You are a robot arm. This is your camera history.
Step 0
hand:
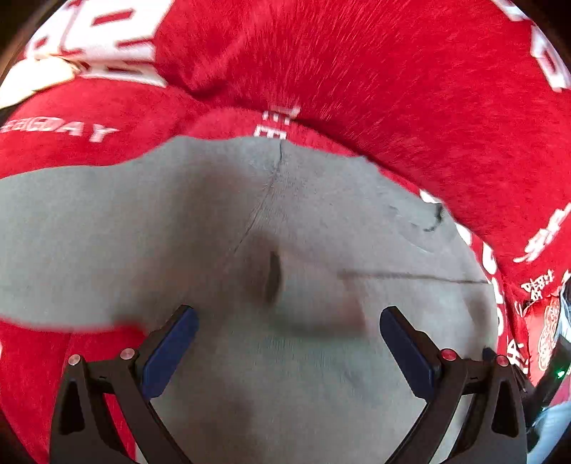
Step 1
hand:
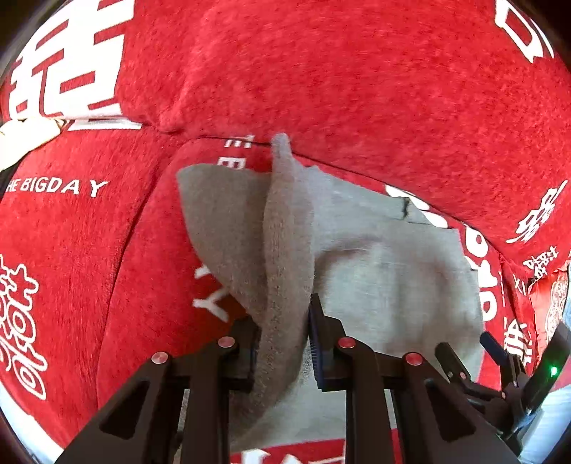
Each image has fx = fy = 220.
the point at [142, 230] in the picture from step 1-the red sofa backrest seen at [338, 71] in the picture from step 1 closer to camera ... the red sofa backrest seen at [338, 71] in the picture from step 1
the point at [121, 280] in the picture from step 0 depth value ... 10.6 centimetres
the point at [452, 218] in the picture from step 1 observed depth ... 28.2 centimetres
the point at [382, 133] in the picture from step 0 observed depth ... 18.4 centimetres
